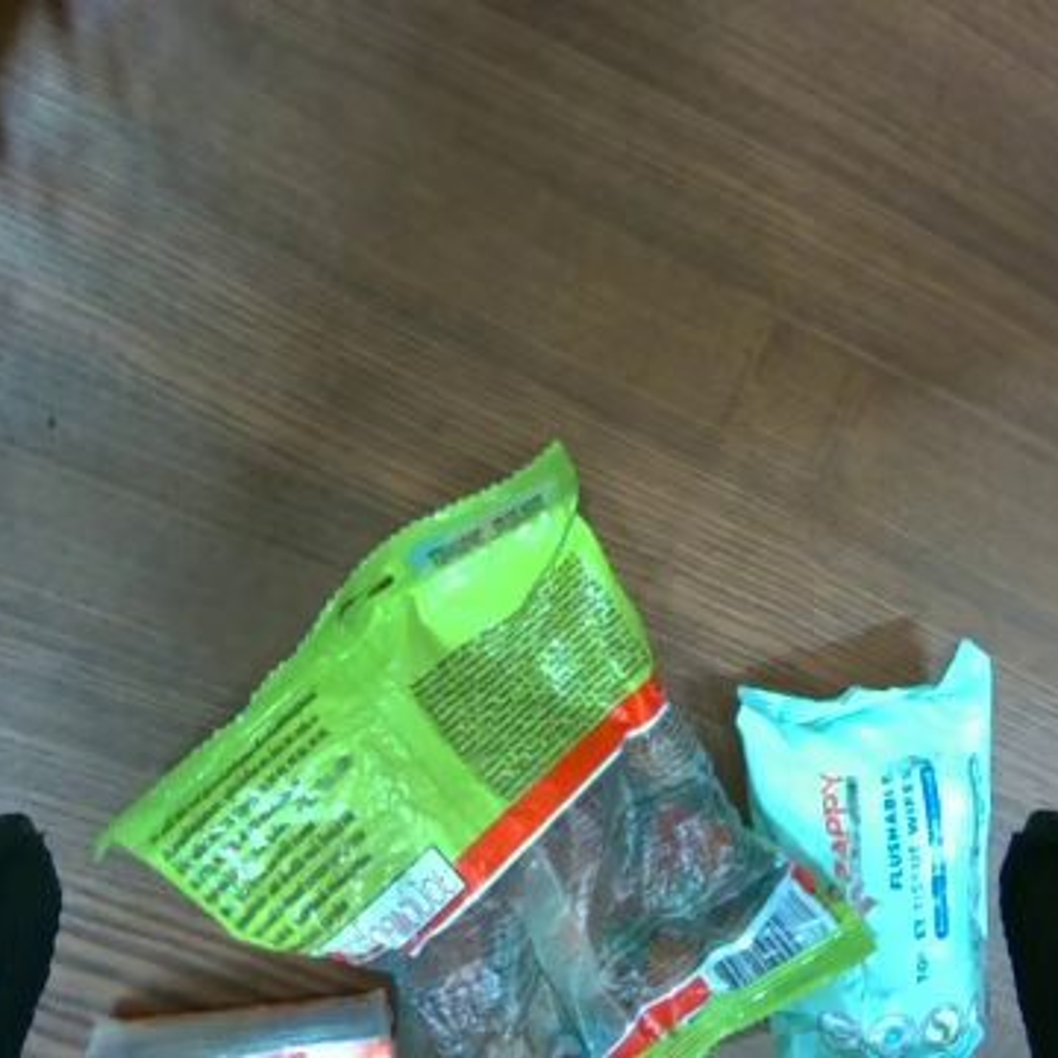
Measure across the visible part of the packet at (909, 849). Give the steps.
True span: about 5.8 cm
Opposite edges: (783, 849), (985, 849)
Apparent span = 985 - 783 = 202 px
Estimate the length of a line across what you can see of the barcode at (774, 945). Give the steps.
True span: about 3.0 cm
Opposite edges: (736, 988), (813, 902)
Apparent span = sqrt((813 - 736)^2 + (988 - 902)^2) = 115 px
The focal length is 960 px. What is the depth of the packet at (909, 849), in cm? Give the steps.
Distance = focal length * true span / apparent span = 960 * 5.8 / 202 = 27.6 cm
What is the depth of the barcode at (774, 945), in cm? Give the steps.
Distance = focal length * true span / apparent span = 960 * 3.0 / 115 = 25.0 cm
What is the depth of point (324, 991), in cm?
25.8
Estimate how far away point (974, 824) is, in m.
0.267
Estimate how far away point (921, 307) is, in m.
0.294
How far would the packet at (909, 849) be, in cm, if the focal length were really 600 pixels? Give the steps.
Distance = focal length * true span / apparent span = 600 * 5.8 / 202 = 17.2 cm
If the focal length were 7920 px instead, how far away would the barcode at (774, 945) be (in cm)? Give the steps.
Distance = focal length * true span / apparent span = 7920 * 3.0 / 115 = 206.6 cm
